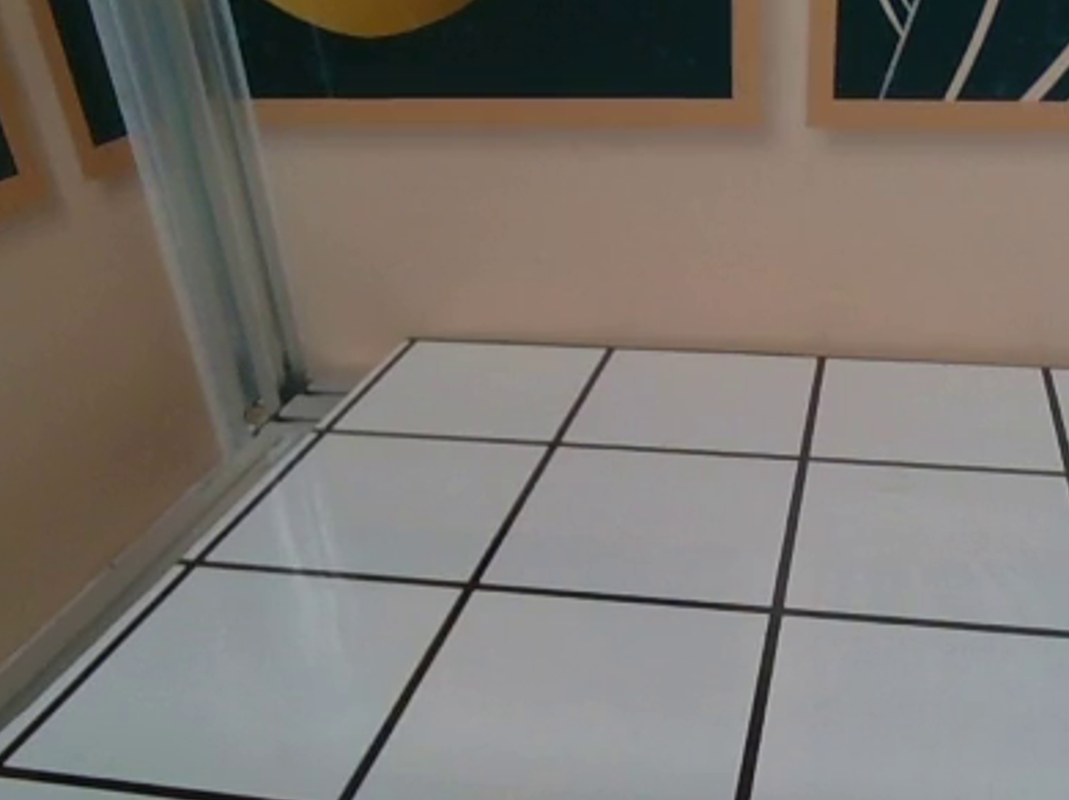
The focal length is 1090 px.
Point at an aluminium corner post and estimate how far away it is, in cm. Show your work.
Location: (193, 165)
Opposite edges: (141, 176), (254, 143)
Apparent size = √((254 - 141)² + (176 - 143)²) = 118 px
True size ≈ 5.2 cm
Distance = focal length × true size / apparent size = 1090 × 5.2 / 118 = 48.0 cm
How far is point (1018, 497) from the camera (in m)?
0.390
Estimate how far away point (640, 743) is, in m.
0.289
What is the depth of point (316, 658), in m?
0.323
